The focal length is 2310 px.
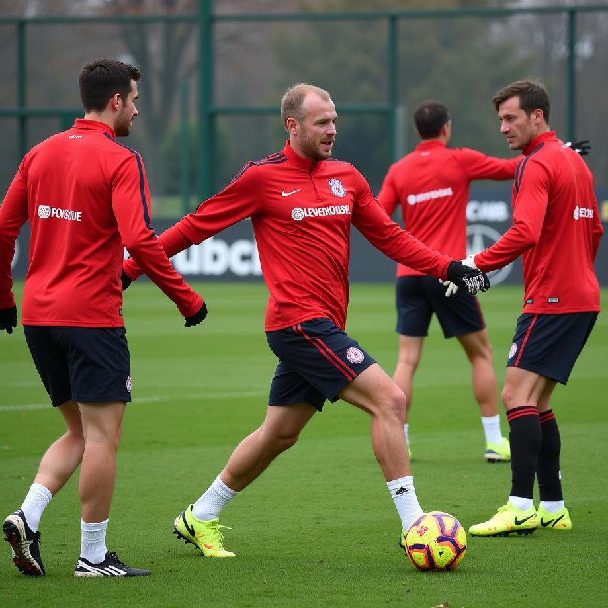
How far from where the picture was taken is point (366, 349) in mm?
27549

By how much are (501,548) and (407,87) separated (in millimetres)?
41021

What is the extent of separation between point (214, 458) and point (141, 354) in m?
11.7

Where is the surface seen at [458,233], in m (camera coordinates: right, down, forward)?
(1.13, -0.51, 16.83)

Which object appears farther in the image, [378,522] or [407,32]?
[407,32]

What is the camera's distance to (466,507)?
13052 mm

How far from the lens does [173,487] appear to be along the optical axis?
14.1m

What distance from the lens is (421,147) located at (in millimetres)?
17338

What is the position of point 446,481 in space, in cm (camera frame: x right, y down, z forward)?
(89, 111, 1448)

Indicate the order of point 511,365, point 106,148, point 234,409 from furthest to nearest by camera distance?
1. point 234,409
2. point 511,365
3. point 106,148

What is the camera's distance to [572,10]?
47220mm

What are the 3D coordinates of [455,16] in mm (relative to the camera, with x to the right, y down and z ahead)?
(3253, -6165, 49595)

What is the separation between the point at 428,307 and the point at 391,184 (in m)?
1.09

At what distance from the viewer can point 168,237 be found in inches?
434

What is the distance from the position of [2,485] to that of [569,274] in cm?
412

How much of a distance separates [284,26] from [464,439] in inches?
1441

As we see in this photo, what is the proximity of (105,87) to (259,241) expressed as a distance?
133cm

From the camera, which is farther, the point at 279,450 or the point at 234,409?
the point at 234,409

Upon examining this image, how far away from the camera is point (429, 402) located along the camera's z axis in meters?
20.9

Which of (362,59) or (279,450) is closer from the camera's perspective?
(279,450)

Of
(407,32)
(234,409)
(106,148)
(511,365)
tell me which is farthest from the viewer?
(407,32)

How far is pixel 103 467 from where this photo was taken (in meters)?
10.1

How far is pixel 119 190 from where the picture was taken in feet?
32.6
